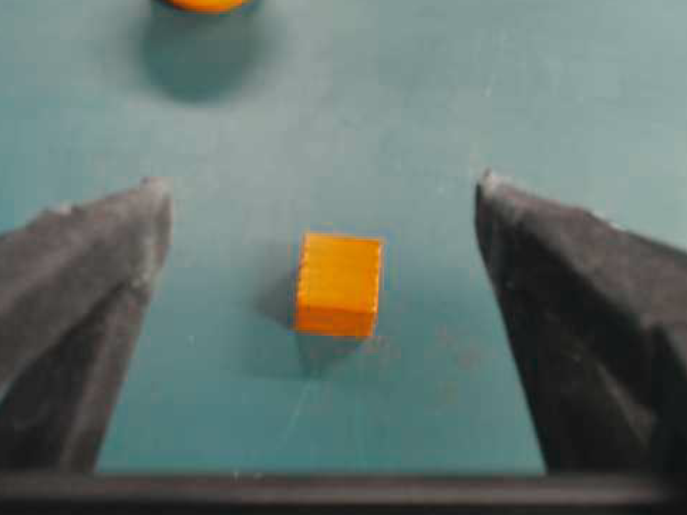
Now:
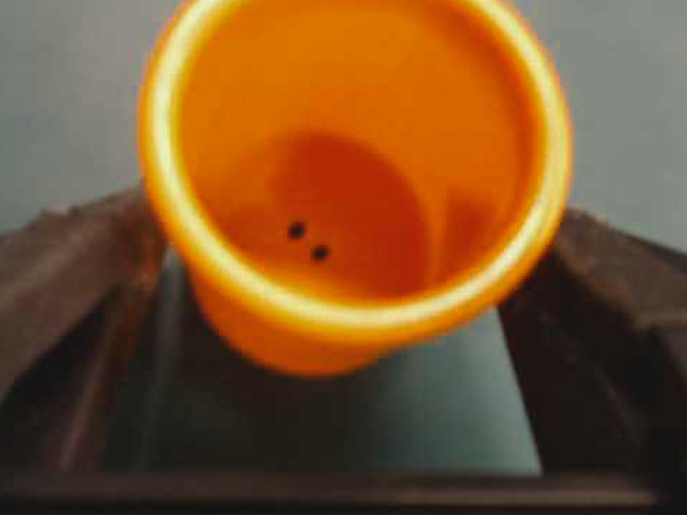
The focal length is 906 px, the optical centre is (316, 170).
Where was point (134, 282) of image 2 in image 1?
on the gripper
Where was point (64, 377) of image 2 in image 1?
on the gripper
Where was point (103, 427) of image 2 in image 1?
on the gripper
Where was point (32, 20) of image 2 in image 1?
out of view
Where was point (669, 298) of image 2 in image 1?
on the gripper
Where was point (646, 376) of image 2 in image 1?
on the gripper
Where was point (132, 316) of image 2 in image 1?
on the gripper
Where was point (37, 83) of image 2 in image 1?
out of view
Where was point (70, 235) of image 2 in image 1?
on the gripper
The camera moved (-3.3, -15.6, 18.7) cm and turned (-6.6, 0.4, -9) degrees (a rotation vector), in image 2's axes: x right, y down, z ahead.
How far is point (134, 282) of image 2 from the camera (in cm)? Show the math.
Match in image 1: it moves with the camera, so can't triangulate
Depth by eye ≈ 14.6 cm
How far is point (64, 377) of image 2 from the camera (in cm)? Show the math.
Match in image 1: it moves with the camera, so can't triangulate
Depth by eye ≈ 13.3 cm
